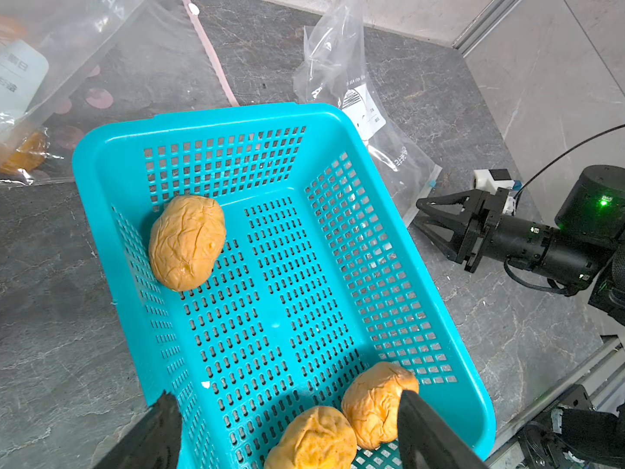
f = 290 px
Operator: Avoiding the smooth brown potato seen at (312, 456): gripper up or down in frame?
Robot: up
Operator: Quick check: is the smooth brown potato seen at (312, 456) to the right of the end effector?
Robot: Yes.
Operator: Is the robot hand farther right than the teal basket seen at (318, 299)?
Robot: No.
Operator: is the smooth brown potato seen at (312, 456) down or up from the teal basket seen at (318, 299) in the photo? one word answer
Robot: down
Operator: Judging by depth from the camera, is the teal basket seen at (318, 299) closer or farther than the smooth brown potato seen at (312, 456)?
Robot: farther
